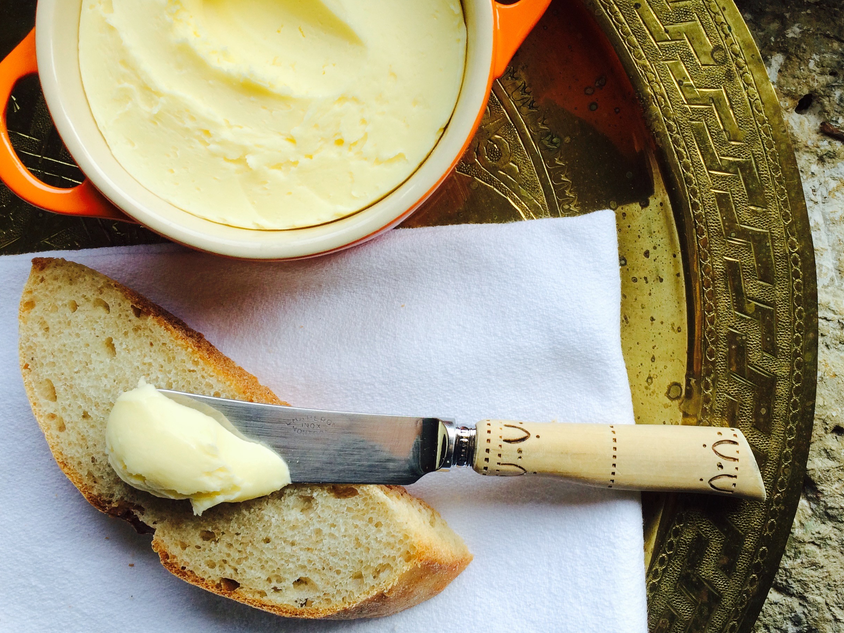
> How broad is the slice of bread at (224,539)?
5.5 cm
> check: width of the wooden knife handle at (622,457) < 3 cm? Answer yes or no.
yes
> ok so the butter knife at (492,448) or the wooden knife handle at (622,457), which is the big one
the butter knife
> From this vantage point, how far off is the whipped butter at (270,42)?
24.5 cm
